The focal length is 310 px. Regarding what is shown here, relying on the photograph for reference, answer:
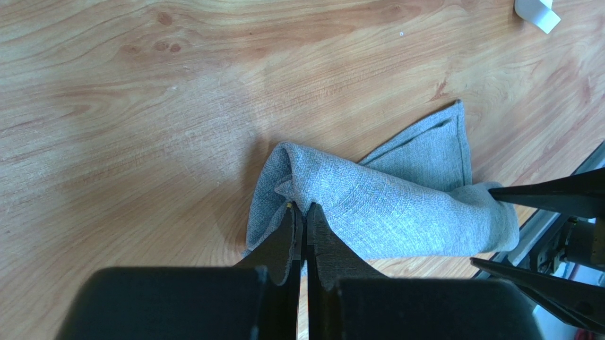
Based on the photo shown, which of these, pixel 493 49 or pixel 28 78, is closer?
pixel 28 78

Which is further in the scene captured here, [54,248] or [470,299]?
[54,248]

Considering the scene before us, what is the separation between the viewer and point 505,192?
25.0 centimetres

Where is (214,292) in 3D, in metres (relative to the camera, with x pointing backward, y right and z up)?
(-0.032, -0.010, -0.012)

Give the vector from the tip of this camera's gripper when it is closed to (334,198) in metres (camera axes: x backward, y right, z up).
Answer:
(-0.012, 0.015, 0.006)

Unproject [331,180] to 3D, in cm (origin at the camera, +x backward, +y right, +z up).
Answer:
(-15.9, 1.3, -0.4)

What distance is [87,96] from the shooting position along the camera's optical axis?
113 millimetres

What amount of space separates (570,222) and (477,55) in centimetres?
34.0

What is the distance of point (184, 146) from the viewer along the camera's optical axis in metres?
0.135

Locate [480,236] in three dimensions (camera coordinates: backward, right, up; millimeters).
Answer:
(-229, 131, -48)

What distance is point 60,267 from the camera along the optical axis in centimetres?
11.6

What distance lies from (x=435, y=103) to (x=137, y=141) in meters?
0.205

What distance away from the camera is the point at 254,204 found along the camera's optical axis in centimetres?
15.5

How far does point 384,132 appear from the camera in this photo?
207mm

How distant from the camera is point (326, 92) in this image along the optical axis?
174mm

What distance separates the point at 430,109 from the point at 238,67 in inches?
6.06

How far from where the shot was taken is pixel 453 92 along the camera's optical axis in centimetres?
24.5

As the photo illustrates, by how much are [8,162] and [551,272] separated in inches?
23.15

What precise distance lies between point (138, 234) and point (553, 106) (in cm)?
45.9

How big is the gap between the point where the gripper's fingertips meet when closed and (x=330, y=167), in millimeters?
28

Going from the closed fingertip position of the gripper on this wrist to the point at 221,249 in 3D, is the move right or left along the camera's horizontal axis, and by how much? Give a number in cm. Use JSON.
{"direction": "left", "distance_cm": 4.2}

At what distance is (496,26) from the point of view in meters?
0.267

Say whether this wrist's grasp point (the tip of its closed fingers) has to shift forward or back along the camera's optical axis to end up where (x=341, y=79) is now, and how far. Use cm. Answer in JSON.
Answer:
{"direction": "forward", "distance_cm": 2.9}

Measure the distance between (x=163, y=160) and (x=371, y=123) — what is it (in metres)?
0.126

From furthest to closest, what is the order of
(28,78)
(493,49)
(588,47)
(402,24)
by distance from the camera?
(588,47) → (493,49) → (402,24) → (28,78)

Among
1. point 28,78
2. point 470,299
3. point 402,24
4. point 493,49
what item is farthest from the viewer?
point 493,49

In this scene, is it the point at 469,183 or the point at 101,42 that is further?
the point at 469,183
